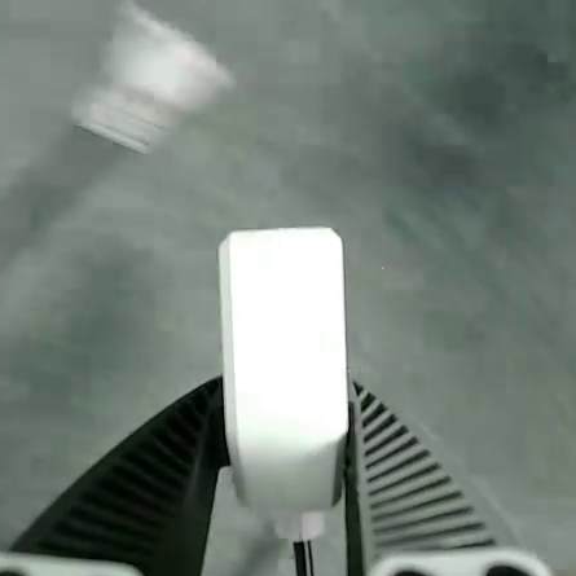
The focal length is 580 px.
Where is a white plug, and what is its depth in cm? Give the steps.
Position in the image: (282, 275)
Edge pixels: (224, 387), (347, 382)
Size in pixels = √((347 − 224)² + (387 − 382)²) = 123 px
Actual size ≈ 2.3 cm
Depth = focal length × actual size ÷ size in pixels = 580 × 2.3 ÷ 123 = 10.8 cm
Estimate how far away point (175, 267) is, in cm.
20.7
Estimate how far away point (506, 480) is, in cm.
23.2
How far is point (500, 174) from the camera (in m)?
0.187
